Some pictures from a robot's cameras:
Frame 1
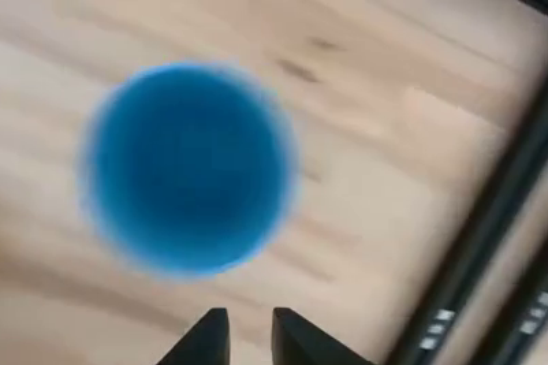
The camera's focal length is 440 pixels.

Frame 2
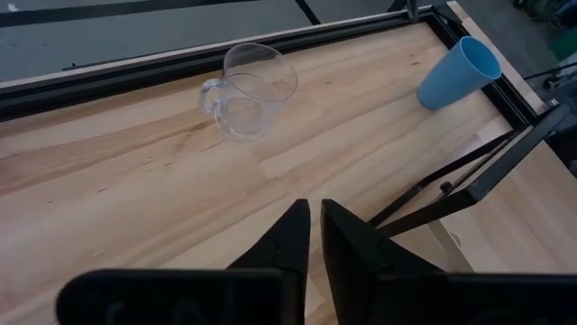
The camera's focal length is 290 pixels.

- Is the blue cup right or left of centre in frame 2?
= right
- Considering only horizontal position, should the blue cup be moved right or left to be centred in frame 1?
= right
